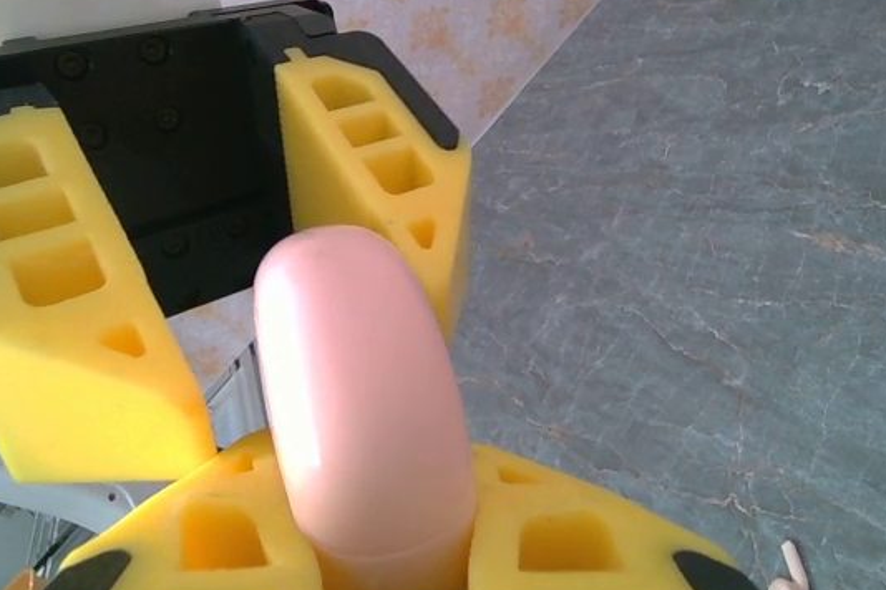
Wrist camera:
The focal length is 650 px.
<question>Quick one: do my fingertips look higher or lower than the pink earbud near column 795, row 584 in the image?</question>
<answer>higher</answer>
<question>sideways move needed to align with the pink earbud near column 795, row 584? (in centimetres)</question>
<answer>right: 18.8 cm</answer>
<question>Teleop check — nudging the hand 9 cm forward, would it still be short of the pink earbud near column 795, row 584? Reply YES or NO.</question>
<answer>YES</answer>
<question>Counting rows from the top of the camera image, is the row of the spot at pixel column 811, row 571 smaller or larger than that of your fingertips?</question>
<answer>larger</answer>
